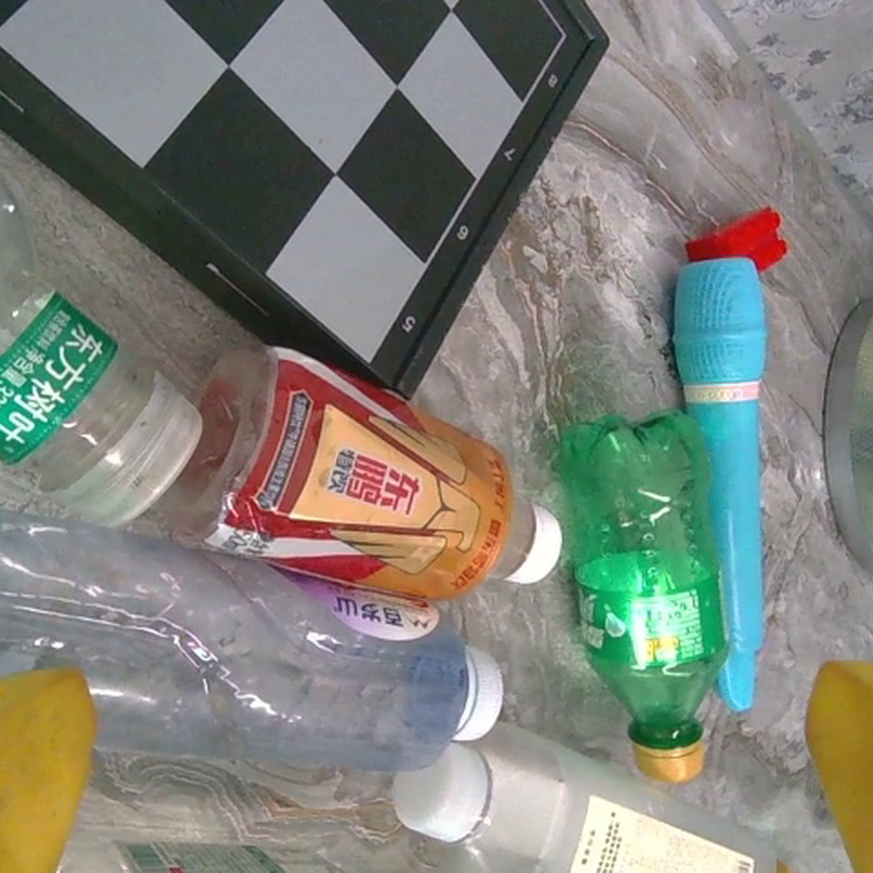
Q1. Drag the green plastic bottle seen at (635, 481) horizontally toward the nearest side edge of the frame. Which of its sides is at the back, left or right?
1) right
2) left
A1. 2)

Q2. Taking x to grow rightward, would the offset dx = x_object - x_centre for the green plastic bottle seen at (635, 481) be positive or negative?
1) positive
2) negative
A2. 1)

